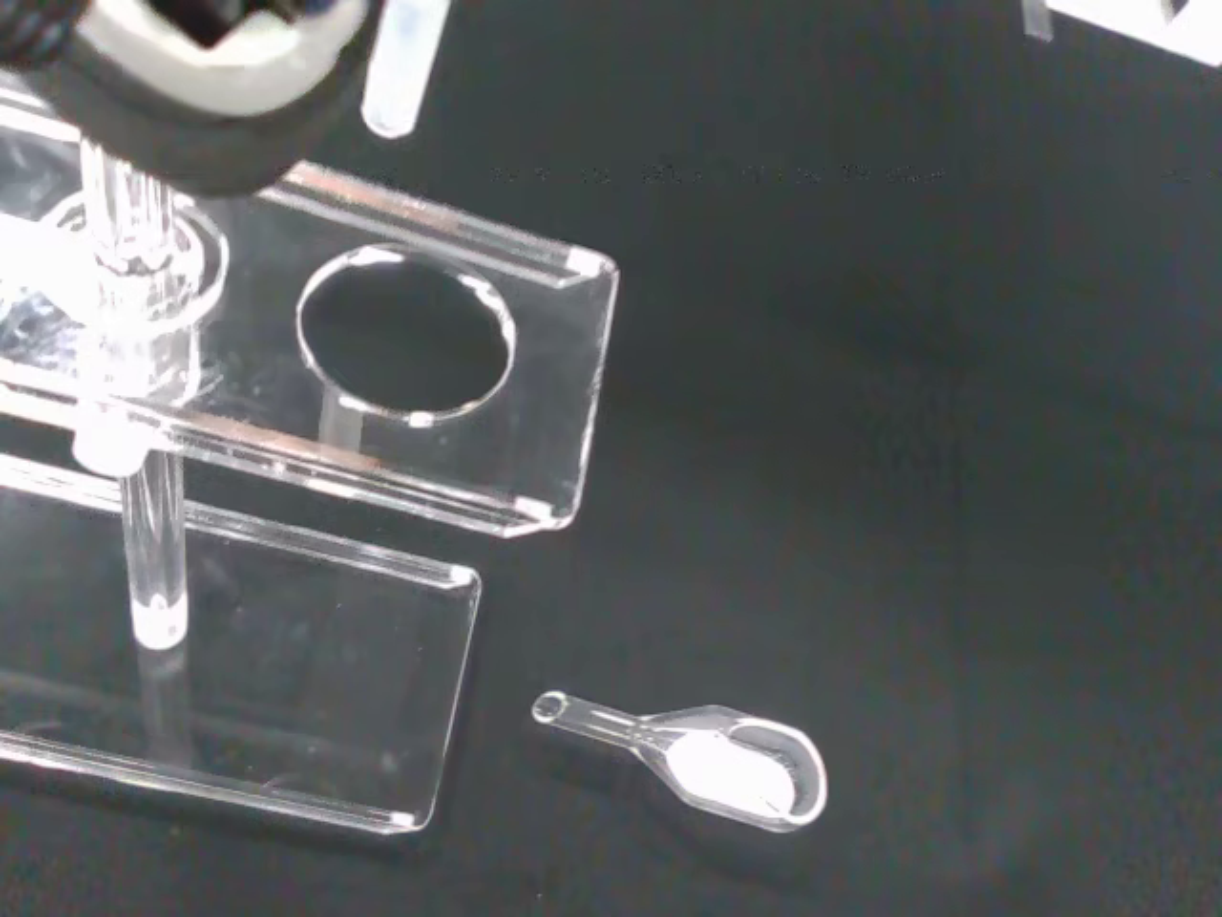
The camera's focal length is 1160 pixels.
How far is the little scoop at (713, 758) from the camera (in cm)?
40.2
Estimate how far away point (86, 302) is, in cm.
22.6
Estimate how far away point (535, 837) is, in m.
0.385
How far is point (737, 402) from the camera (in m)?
0.512
